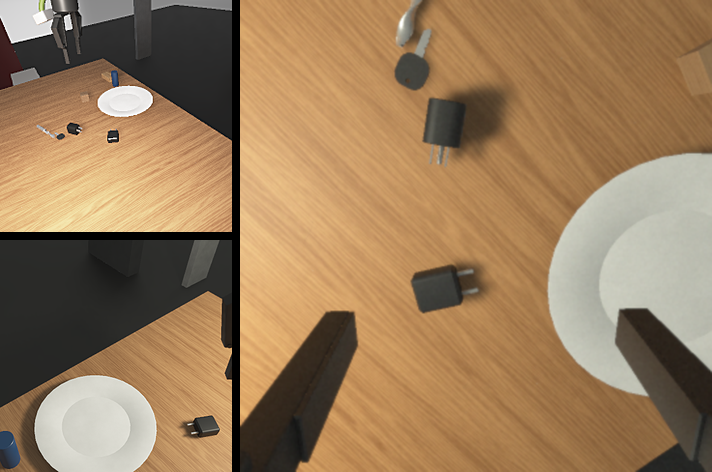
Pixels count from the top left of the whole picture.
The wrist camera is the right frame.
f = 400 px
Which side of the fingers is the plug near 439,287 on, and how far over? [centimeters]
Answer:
left 2.5
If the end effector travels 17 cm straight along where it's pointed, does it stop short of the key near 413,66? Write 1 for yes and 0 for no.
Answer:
1
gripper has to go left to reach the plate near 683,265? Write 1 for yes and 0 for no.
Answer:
0
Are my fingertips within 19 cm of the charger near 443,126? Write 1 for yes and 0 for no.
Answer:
0
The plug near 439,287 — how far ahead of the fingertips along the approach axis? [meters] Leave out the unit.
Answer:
0.237
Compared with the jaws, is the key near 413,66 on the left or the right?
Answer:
left
